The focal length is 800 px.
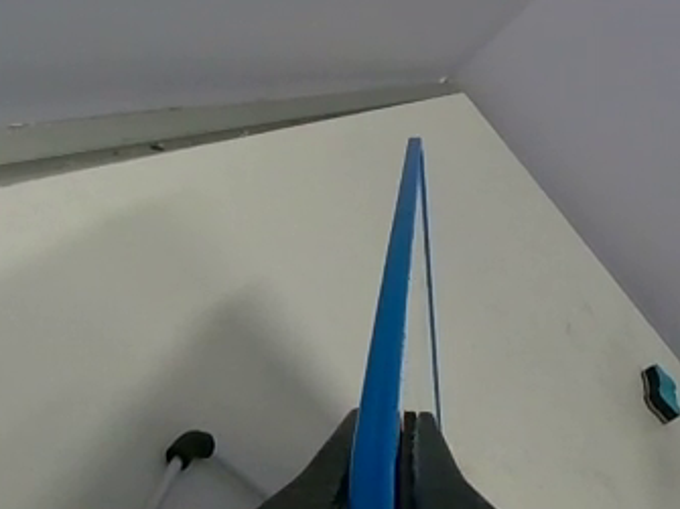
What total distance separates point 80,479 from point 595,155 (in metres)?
0.88

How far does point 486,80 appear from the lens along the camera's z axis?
108.2 cm

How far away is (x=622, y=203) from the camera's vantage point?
1043 millimetres

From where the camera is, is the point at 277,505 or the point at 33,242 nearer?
the point at 277,505

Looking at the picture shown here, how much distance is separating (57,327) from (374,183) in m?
0.37

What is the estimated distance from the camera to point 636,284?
3.473 ft

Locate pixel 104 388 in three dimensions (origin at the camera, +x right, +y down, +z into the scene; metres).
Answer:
(-0.099, 0.057, 0.343)

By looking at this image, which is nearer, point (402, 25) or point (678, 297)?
point (402, 25)

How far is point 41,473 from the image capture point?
298 millimetres

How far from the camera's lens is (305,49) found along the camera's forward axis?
0.62 metres

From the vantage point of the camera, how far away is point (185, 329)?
40.1cm

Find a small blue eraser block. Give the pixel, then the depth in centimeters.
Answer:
(660, 394), 82.3 centimeters

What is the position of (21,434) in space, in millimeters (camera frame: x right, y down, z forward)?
(-118, 68, 303)

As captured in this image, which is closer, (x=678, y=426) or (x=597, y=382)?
(x=597, y=382)

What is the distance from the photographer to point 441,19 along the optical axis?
0.82 m

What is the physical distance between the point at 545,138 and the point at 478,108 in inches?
3.96

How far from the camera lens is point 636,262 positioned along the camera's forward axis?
1.05 m

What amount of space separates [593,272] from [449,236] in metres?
0.34
